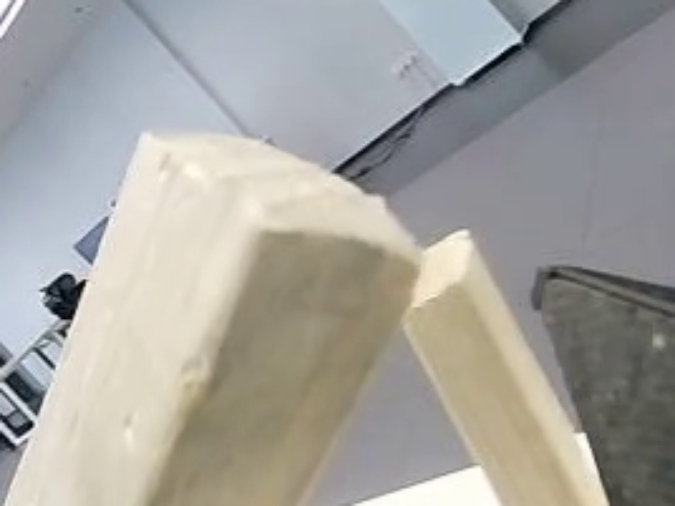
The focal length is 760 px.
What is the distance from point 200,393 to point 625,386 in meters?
0.042

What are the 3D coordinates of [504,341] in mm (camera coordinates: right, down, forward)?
(36, 19, 181)

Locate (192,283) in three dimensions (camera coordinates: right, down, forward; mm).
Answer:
(-15, 3, 81)

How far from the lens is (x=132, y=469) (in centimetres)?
8.6

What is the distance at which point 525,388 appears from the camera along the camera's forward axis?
178mm

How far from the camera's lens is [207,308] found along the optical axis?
0.078 meters

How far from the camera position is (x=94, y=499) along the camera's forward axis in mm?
92

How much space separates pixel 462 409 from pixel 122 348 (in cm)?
10.4

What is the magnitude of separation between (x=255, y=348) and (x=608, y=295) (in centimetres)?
3.5

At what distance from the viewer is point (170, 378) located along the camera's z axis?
82 mm

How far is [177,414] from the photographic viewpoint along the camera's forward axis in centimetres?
8.1

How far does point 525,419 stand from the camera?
179mm

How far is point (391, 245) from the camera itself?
82 millimetres

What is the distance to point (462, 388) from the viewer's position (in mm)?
178

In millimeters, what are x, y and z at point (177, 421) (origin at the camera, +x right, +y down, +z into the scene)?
(-17, 18, 81)

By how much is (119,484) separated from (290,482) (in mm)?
20
